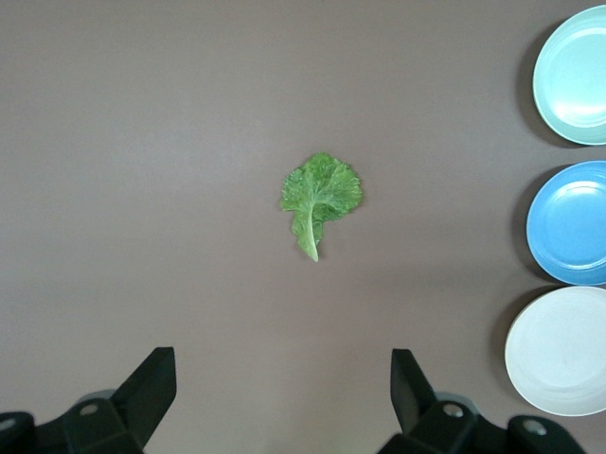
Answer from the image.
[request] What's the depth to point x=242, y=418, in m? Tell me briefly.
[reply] 0.670 metres from the camera.
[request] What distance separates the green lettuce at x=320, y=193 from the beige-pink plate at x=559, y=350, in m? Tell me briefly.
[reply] 0.484 metres or so.
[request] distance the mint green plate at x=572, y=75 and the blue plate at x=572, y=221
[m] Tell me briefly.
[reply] ~0.226 metres
